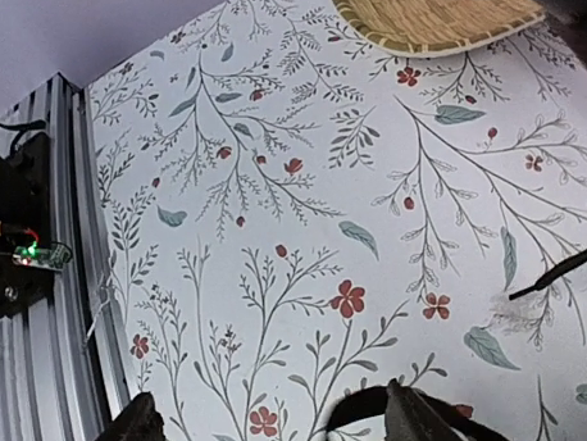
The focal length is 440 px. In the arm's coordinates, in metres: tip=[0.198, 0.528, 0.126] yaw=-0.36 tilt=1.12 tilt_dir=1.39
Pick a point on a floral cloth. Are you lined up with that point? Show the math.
Floral cloth: at (331, 207)
Where the gripper would land, going straight down: (359, 437)
Error right in the image ≈ -0.002 m
Error up in the image ≈ 0.131 m
Image right, in the arm's axes = (cos(yaw), sin(yaw)) = (cos(-0.36), sin(-0.36)) = (0.936, -0.352)
Image up, in the arm's axes = (-sin(yaw), cos(yaw)) = (0.352, 0.936)
Move = error right · image right + error up · image up = -0.002 · (0.936, -0.352) + 0.131 · (0.352, 0.936) = (0.044, 0.123) m
New position = tip + move = (0.198, 0.528) + (0.044, 0.123) = (0.242, 0.651) m
Length of the move = √(0.044² + 0.123²) = 0.131 m
Lined up (within 0.02 m)? 0.131 ≥ 0.02, so no
